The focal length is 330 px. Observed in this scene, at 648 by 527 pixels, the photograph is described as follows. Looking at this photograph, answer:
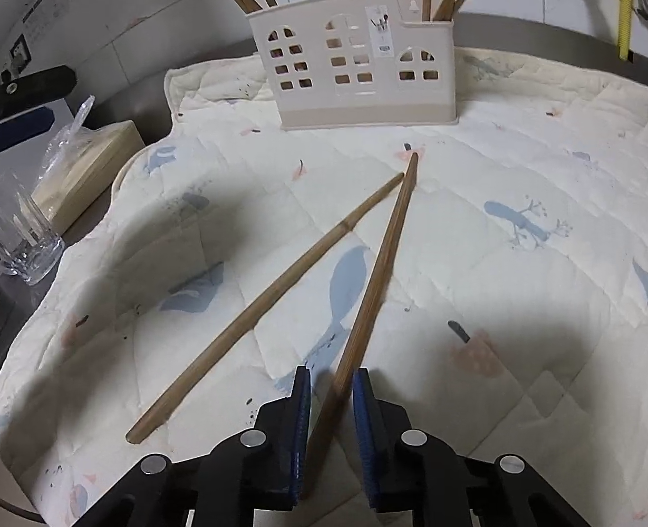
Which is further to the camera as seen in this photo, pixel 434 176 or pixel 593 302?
pixel 434 176

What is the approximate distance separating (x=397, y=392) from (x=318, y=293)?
6.8 centimetres

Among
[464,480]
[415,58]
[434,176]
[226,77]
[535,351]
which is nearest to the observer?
[464,480]

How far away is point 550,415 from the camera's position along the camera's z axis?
0.317 feet

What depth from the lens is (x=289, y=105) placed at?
32.1 centimetres

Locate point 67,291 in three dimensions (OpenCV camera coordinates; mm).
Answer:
(-238, 19, 231)

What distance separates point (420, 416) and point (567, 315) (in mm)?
90

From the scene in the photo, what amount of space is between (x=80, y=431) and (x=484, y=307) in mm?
234

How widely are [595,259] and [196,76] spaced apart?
499mm

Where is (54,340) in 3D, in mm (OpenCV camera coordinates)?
(-220, 55, 190)

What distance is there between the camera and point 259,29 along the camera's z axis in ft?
0.849

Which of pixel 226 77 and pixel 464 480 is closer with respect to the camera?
pixel 464 480

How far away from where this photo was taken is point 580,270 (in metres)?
0.140

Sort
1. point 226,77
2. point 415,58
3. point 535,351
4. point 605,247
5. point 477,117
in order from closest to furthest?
1. point 535,351
2. point 605,247
3. point 415,58
4. point 477,117
5. point 226,77

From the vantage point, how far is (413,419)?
0.368ft

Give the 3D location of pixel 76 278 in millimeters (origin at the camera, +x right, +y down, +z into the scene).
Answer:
(-233, 8, 240)

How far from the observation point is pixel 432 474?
2.35 inches

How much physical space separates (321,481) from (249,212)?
19.0 centimetres

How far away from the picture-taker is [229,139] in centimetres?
36.1

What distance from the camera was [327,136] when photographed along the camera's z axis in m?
0.309

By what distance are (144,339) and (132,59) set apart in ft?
1.747

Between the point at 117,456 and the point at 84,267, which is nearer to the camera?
the point at 117,456

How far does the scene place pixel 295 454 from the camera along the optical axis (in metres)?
0.072
